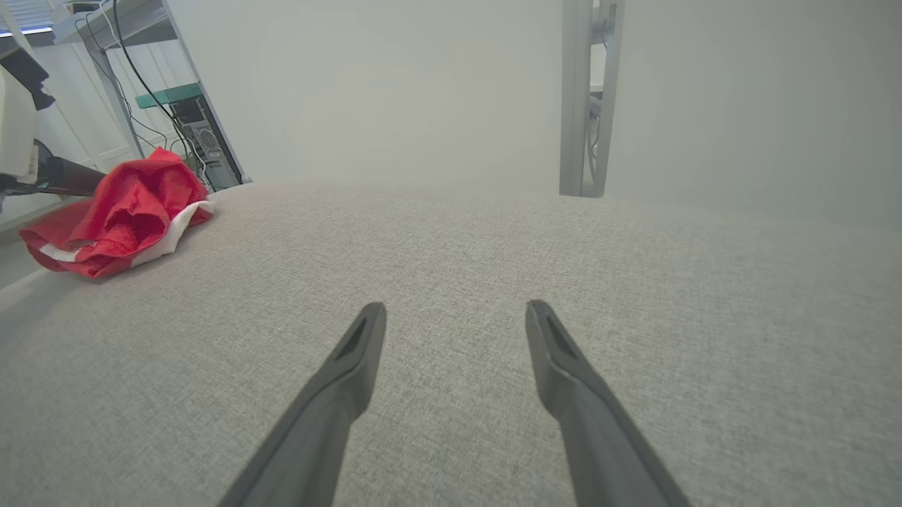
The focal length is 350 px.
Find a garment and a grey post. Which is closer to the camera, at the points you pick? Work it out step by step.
Garment: pixel (117, 212), depth ≈ 27.2 cm
Grey post: pixel (585, 98), depth ≈ 49.5 cm
Depths: 27.2 < 49.5
Answer: garment
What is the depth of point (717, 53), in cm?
39.3
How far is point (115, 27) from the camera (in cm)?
100.0
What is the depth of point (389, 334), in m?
0.166
